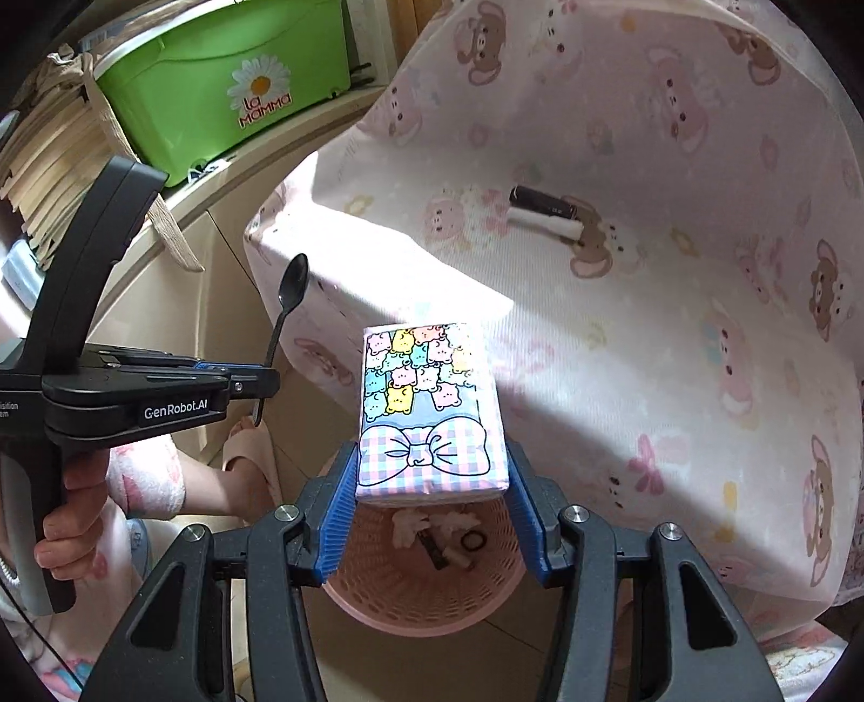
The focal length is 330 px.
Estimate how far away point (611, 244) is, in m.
0.196
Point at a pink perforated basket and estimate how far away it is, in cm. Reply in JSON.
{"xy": [391, 588], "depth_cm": 36.7}
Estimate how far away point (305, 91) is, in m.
0.399
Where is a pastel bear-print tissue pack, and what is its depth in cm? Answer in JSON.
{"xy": [430, 418], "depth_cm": 11.0}
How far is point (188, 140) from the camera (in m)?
0.299
